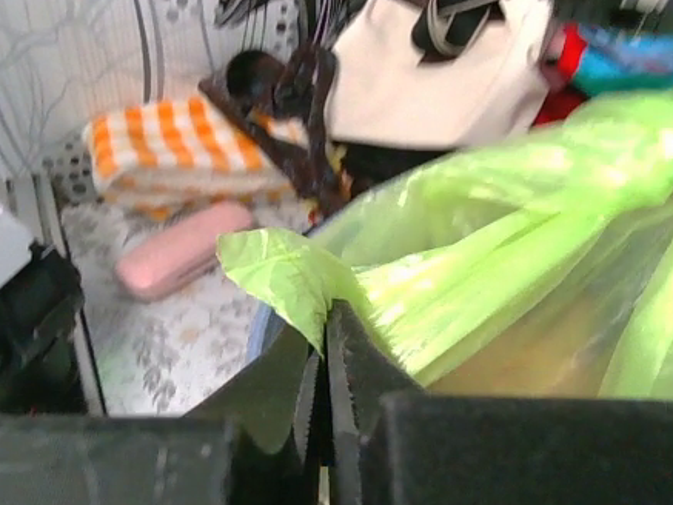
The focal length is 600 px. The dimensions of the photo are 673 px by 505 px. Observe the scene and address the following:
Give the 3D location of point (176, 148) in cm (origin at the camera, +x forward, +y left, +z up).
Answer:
(66.3, 17.9, 11.6)

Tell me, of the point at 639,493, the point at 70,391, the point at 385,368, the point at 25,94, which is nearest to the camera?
the point at 639,493

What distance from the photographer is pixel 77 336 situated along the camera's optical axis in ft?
1.817

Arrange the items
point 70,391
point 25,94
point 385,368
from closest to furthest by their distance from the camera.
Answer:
point 385,368, point 70,391, point 25,94

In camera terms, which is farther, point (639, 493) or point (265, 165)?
point (265, 165)

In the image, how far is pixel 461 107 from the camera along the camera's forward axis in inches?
25.91

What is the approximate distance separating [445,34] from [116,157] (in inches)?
16.19

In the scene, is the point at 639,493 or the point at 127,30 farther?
the point at 127,30

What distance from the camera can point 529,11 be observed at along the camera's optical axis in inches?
25.53

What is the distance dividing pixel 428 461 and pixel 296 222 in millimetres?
678

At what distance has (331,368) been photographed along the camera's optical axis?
9.8 cm

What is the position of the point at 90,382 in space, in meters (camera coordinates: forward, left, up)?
(0.516, 0.214, -0.113)

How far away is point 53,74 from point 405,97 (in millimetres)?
413

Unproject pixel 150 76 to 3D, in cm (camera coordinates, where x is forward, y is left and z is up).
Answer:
(73.1, 23.2, 21.9)

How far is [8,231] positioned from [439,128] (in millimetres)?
449

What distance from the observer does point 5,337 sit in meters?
0.401

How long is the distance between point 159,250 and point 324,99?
266mm

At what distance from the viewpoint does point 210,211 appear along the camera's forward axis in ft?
2.166

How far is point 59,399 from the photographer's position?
0.489 meters

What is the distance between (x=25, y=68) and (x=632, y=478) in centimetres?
75.8

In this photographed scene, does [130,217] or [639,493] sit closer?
[639,493]

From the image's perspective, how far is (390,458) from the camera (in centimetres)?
3.3

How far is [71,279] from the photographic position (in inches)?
17.13
